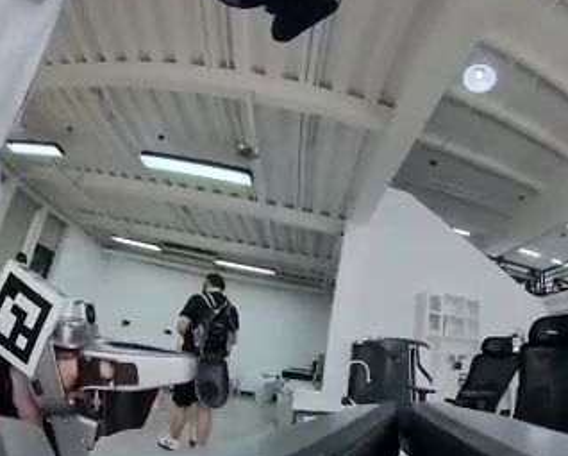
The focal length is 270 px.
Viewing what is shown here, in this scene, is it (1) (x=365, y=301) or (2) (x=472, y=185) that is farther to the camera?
(2) (x=472, y=185)

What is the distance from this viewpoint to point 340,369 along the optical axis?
260.7 centimetres

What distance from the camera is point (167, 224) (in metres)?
5.44

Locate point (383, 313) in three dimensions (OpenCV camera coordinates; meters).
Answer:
(1.280, 1.162, 3.365)

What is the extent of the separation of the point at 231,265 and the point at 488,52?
6.33 metres

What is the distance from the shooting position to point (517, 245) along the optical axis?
18.321ft

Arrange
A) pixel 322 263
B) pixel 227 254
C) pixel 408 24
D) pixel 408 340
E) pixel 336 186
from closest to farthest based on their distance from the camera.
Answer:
pixel 408 24 < pixel 408 340 < pixel 336 186 < pixel 322 263 < pixel 227 254

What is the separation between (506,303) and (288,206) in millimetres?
3864

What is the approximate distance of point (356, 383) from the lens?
2129 mm

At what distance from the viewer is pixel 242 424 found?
11.416 ft

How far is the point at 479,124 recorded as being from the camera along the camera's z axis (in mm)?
4789

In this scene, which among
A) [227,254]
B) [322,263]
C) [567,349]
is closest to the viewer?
[567,349]

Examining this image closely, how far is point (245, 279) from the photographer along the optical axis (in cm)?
590.7

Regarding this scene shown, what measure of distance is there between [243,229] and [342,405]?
3.50 metres

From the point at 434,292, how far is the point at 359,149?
2.46m

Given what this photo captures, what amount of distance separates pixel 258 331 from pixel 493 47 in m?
7.06

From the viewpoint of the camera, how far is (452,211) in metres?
6.87

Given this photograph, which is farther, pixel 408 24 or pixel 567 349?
pixel 408 24

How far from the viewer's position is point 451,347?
3050 mm

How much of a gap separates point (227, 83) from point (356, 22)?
98.8cm

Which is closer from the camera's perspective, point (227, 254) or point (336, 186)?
point (336, 186)

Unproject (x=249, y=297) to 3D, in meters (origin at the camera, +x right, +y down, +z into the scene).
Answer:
(-0.757, 1.406, 5.776)

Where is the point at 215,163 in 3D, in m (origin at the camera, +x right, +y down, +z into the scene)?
(-0.667, -0.608, 2.780)
